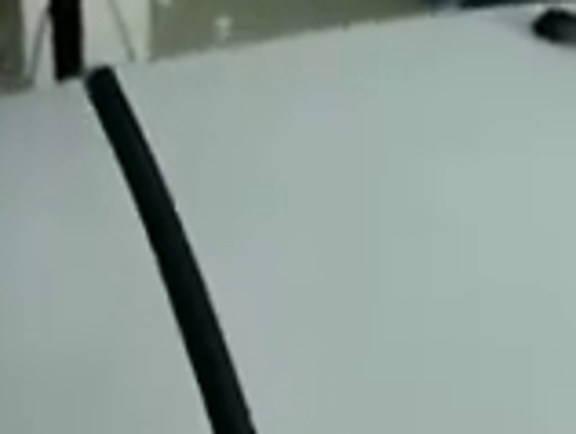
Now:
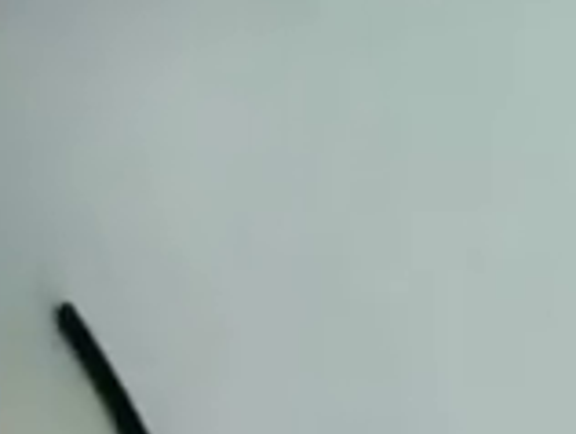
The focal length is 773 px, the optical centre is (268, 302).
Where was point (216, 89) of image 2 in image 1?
[30, 265]
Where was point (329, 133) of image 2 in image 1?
[104, 282]
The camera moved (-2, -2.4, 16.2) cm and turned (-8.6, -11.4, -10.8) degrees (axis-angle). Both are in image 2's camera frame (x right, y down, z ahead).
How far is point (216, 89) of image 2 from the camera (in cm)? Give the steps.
In image 1: (30, 265)
Lens distortion: too large to triangulate
Estimated depth: about 28.6 cm
